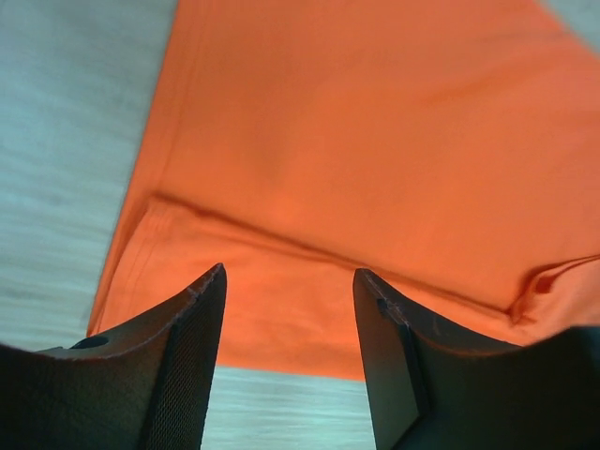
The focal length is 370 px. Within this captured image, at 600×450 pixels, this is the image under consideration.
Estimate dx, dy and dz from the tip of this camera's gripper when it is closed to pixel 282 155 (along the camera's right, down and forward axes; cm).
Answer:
(-0.9, -6.6, 9.4)

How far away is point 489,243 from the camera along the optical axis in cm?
33.3

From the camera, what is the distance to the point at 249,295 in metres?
0.281

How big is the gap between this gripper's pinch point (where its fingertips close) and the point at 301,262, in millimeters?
132

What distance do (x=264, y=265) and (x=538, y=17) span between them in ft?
0.861

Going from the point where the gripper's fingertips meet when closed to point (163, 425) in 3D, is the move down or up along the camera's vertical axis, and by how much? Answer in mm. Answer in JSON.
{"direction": "down", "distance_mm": 23}

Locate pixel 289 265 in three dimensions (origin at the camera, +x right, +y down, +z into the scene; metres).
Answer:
(-0.009, 0.029, 0.279)

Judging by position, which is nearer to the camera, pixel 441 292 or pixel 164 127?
pixel 164 127

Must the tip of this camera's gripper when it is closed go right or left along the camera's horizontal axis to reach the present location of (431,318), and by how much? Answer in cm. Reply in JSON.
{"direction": "right", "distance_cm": 3.6}

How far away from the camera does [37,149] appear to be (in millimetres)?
202

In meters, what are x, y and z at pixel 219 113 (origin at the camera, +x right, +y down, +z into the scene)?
(-0.049, -0.068, 0.222)

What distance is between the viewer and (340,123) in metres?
0.246

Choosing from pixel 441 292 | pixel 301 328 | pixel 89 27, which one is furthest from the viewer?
pixel 441 292

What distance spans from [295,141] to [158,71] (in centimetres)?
9.0

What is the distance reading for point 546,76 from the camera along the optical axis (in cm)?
27.7

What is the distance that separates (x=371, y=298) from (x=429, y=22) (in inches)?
8.11

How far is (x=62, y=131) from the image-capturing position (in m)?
0.202

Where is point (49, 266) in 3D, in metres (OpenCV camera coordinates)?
(-0.158, 0.025, 0.229)

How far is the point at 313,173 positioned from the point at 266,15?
100mm

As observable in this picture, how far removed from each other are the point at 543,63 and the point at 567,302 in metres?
0.272

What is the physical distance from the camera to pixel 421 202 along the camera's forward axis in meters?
0.292

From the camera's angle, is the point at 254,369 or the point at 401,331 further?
the point at 254,369

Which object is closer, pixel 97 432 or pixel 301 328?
pixel 97 432

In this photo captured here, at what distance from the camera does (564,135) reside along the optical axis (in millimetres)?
306

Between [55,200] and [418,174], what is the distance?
9.61 inches

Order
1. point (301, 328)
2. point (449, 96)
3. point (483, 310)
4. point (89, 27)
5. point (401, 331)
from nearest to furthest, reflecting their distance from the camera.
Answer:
point (401, 331), point (89, 27), point (449, 96), point (301, 328), point (483, 310)

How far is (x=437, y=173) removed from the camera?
28.4cm
